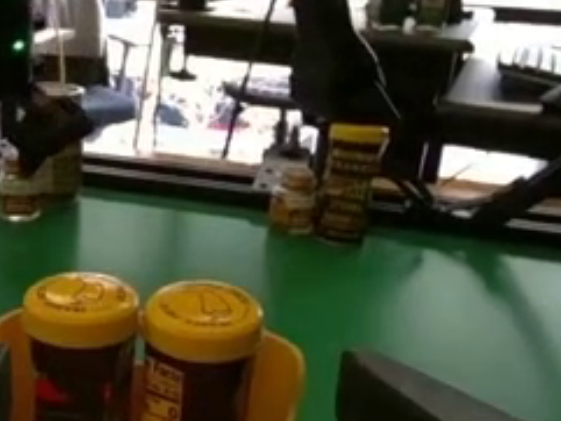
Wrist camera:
In this photo, of the surface at column 292, row 336 and the surface at column 478, row 261, the one closer to the camera is the surface at column 292, row 336.
The distance from the camera to the surface at column 427, row 94 comes out to 44.6 in.
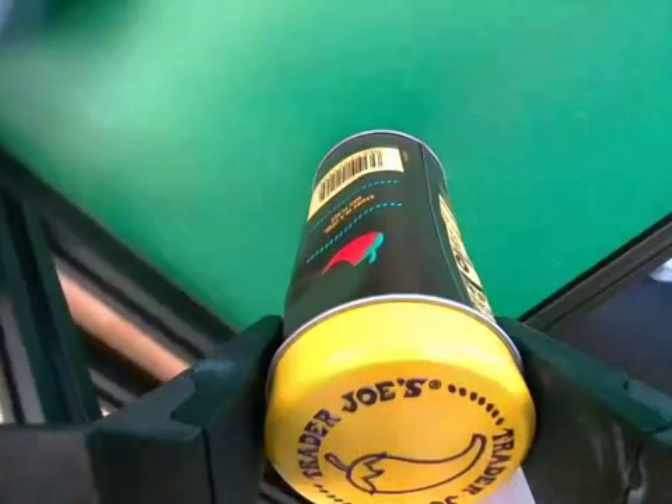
In this photo, of the surface at column 644, row 126 and the surface at column 214, row 396, the one closer to the camera is the surface at column 214, row 396.
The distance from the camera to the surface at column 14, row 287 comes out to 6.0 in.
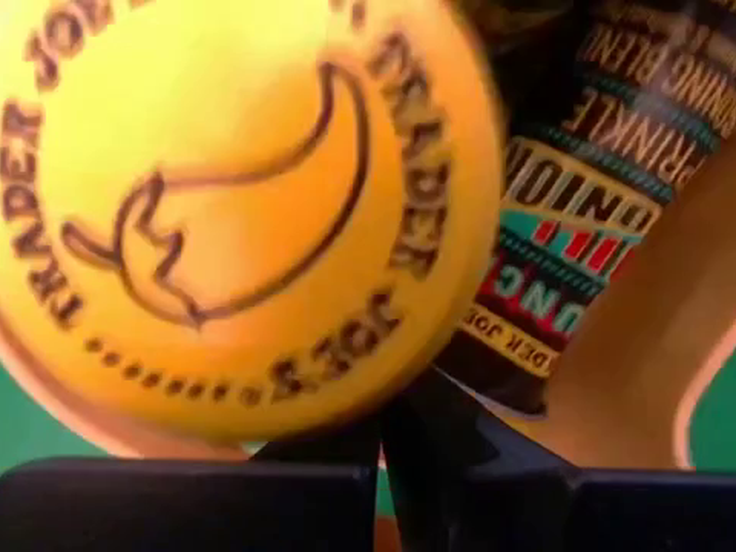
In this photo, of the surface at column 180, row 511 and the surface at column 361, row 439, the one closer to the camera is the surface at column 180, row 511.
The distance from the camera to the surface at column 402, row 353 comes out to 2.5 in.
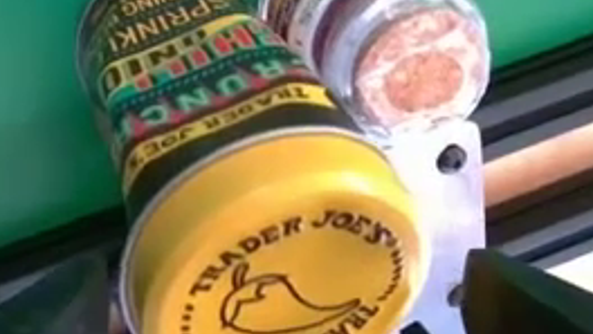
In this photo, of the surface at column 261, row 220 and the surface at column 113, row 119, the one closer to the camera is the surface at column 261, row 220.
The distance from the camera to the surface at column 387, row 133 comes out to 6.7 in.
